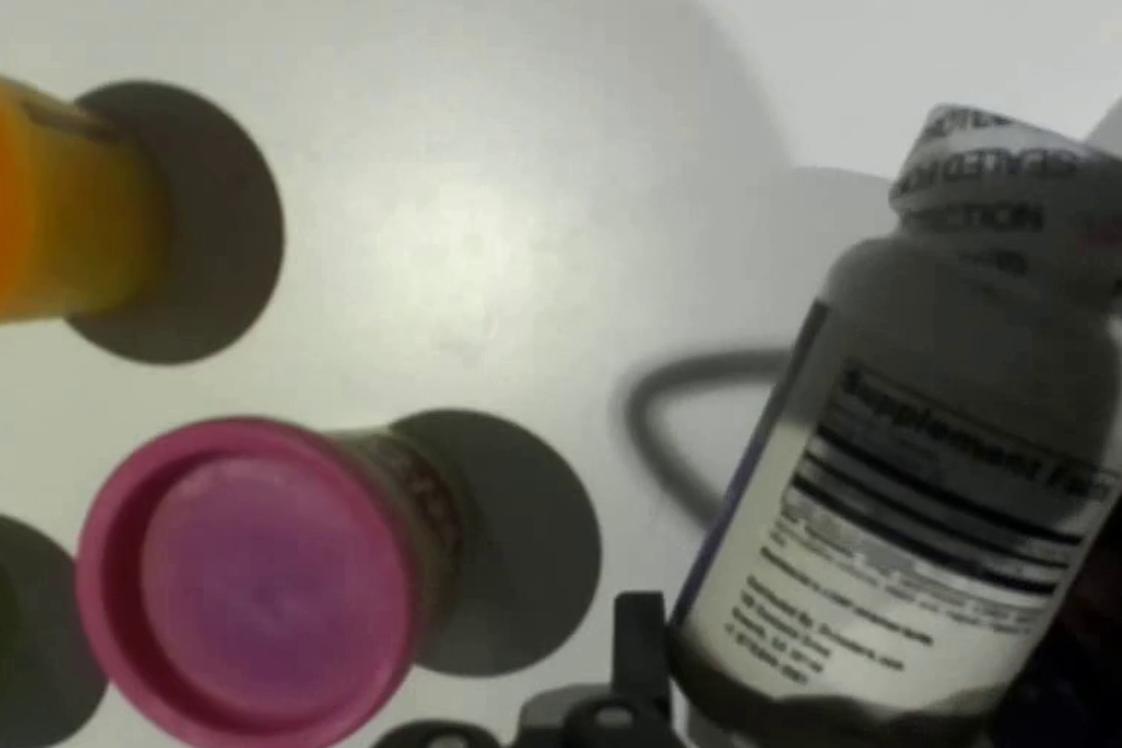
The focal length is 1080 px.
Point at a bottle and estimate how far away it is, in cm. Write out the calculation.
Position in the image: (964, 410)
Opposite edges: (785, 376), (1096, 532)
Apparent span = √((1096 - 785)² + (532 - 376)²) = 348 px
True span ≈ 4.1 cm
Distance = focal length · true span / apparent span = 1080 · 4.1 / 348 = 12.7 cm
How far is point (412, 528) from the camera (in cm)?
15.8
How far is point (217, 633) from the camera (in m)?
0.16
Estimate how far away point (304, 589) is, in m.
0.16
